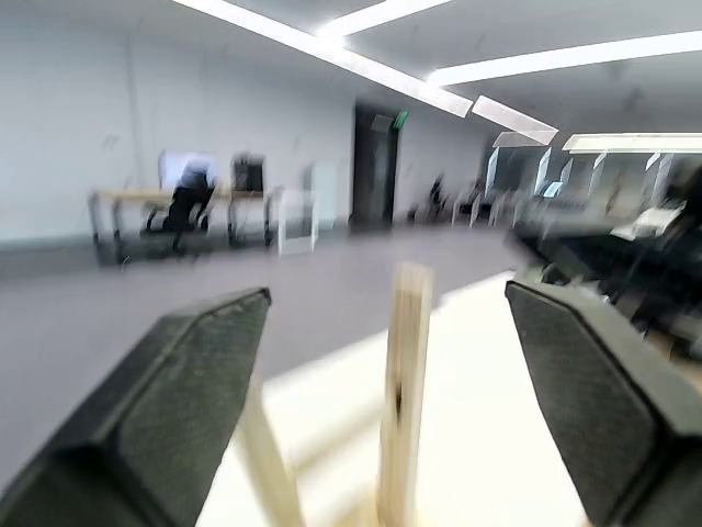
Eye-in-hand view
Q: How far back from the lens is point (557, 325)?
1) 7.3 cm 2) 3.7 cm
A: 1
Q: How far back from the lens is point (541, 331)?
1) 8.0 cm 2) 4.5 cm
A: 1
Q: How far back from the lens is point (249, 304)?
1) 8.9 cm 2) 4.6 cm 3) 1.2 cm 4) 2.3 cm
A: 1
Q: How far back from the lens is point (609, 372)?
1) 5.9 cm 2) 12.0 cm
A: 1
Q: How far back from the lens is point (211, 333)?
1) 18.7 cm 2) 11.4 cm 3) 7.0 cm
A: 3
